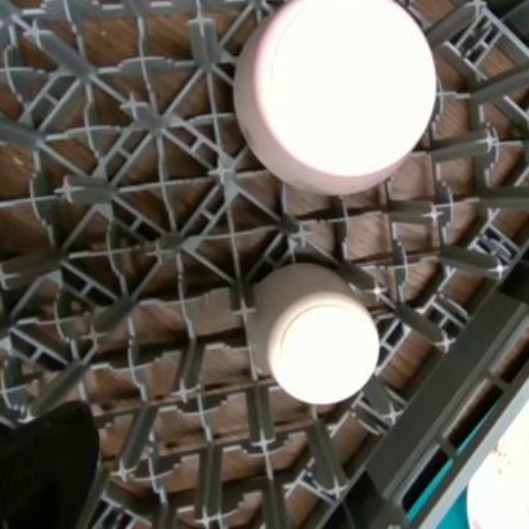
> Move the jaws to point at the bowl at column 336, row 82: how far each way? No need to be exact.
right 0 cm / up 4 cm
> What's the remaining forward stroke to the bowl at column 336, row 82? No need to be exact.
about 20 cm
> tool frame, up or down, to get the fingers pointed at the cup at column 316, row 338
down
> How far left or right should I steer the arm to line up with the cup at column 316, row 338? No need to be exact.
left 1 cm
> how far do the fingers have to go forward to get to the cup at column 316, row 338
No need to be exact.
about 13 cm
